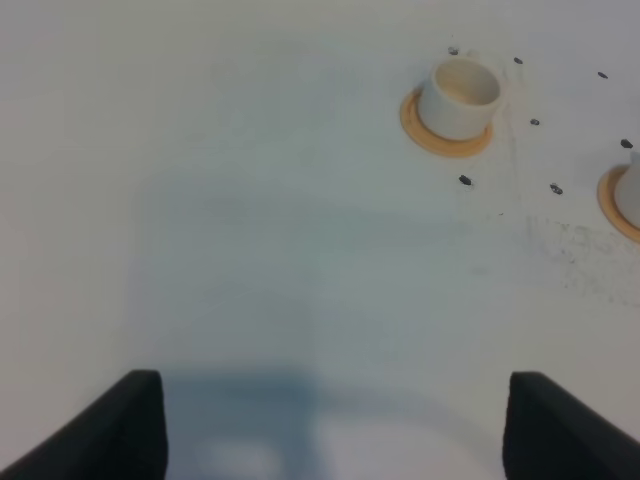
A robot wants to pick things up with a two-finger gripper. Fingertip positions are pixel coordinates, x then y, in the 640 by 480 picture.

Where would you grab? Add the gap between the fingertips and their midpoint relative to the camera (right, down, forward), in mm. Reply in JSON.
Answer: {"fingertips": [[408, 91], [502, 129]], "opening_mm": 81, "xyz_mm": [110, -86, 398]}

